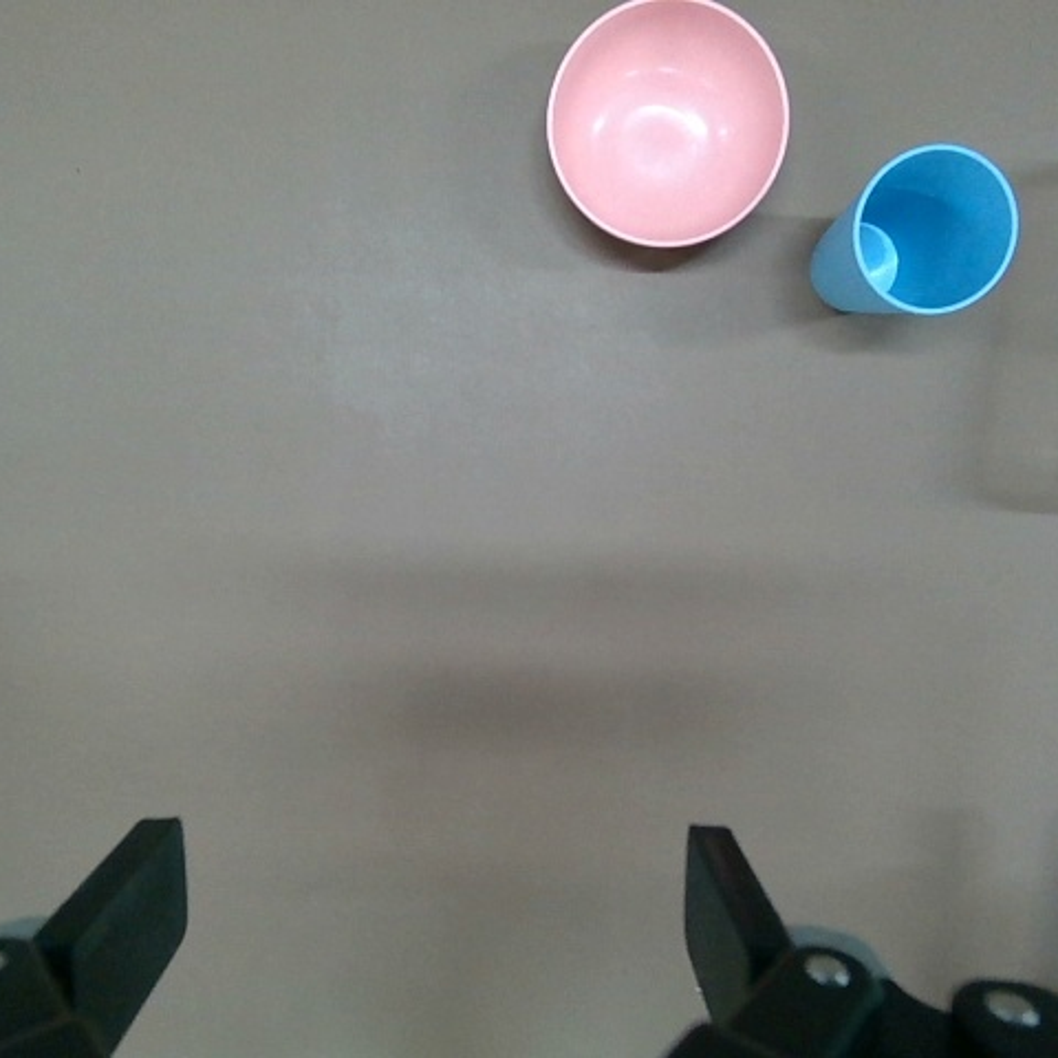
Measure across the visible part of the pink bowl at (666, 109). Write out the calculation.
Real span ≈ 13.6 cm
Edge pixels: (547, 123), (787, 123)
Span in the image = 787 − 547 = 240 px
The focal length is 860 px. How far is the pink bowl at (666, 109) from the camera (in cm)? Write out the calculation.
Depth = focal length × real span / span in the image = 860 × 13.6 / 240 = 48.7 cm
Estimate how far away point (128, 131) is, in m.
0.534
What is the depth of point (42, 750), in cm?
58.7
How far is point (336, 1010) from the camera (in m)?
0.609
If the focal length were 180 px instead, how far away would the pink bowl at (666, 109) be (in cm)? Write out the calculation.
Depth = focal length × real span / span in the image = 180 × 13.6 / 240 = 10.2 cm
